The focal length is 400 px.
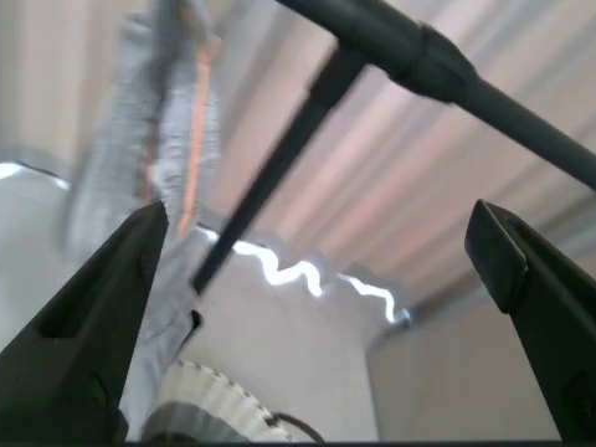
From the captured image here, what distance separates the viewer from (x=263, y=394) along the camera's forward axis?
1.24m

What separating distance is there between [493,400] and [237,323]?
79.0cm

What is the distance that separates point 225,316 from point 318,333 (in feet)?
1.21

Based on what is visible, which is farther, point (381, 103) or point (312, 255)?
point (312, 255)

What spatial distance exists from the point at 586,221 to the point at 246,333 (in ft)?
3.58

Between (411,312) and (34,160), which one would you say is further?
(411,312)

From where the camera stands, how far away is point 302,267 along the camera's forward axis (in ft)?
5.28

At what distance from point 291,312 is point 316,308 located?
0.12 metres

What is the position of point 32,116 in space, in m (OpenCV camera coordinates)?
(-0.772, -0.312, 1.129)

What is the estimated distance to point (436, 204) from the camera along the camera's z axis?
4.371 feet

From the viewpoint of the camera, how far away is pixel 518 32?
91.5 centimetres

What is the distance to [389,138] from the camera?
44.54 inches

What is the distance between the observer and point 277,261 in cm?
156.3

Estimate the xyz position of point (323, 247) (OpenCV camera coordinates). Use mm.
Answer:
(91, 91, 1519)

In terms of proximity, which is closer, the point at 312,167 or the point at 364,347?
the point at 312,167

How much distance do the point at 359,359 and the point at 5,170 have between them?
1375mm

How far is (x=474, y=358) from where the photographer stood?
1.17 metres

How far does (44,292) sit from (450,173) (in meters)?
1.22

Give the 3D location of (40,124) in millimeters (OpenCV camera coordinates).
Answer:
(-765, -293, 1152)

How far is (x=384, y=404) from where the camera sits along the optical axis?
1.39 metres

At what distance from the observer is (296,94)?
1.04 meters
